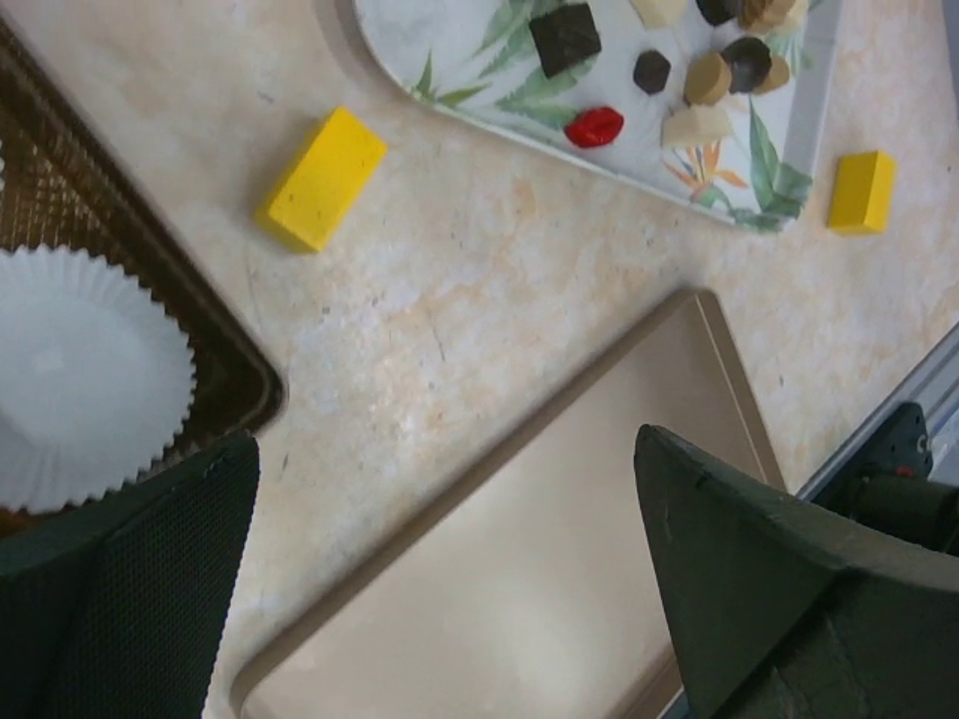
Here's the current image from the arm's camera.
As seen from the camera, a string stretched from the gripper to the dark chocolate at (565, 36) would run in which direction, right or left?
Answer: right
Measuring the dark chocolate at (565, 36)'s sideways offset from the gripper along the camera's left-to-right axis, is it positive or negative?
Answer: positive
